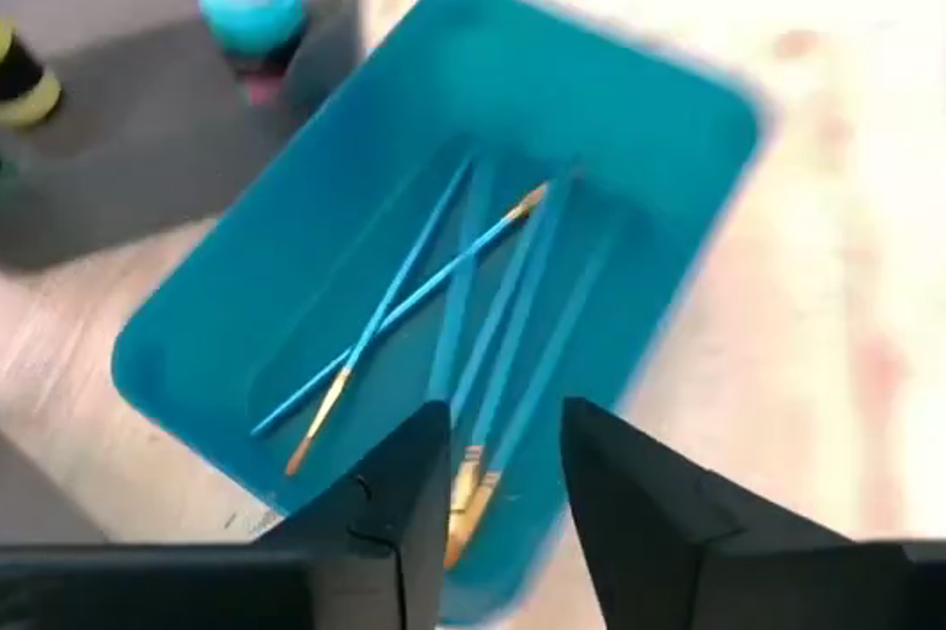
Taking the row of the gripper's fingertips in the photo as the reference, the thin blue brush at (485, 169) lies above it.
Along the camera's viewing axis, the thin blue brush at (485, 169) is 24.8 centimetres out.
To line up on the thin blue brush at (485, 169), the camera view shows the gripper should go up.
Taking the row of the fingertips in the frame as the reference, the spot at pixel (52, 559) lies below it.
